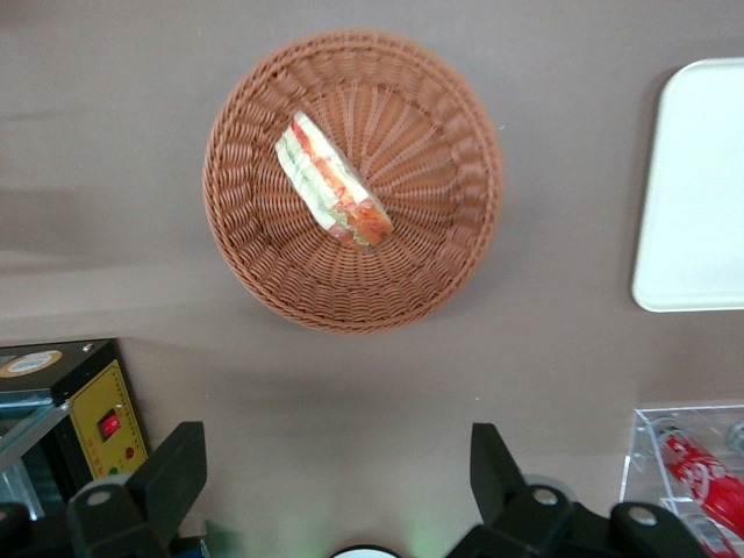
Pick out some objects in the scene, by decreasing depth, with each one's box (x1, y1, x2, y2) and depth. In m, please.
- clear plastic container: [620, 405, 744, 556]; 0.608 m
- white rectangular tray: [632, 58, 744, 312]; 0.505 m
- red Coca-Cola bottle: [652, 417, 744, 538]; 0.475 m
- brown wicker basket: [203, 30, 503, 334]; 0.463 m
- black and yellow machine: [0, 339, 148, 518]; 0.457 m
- wrapped sandwich: [276, 112, 393, 250]; 0.388 m

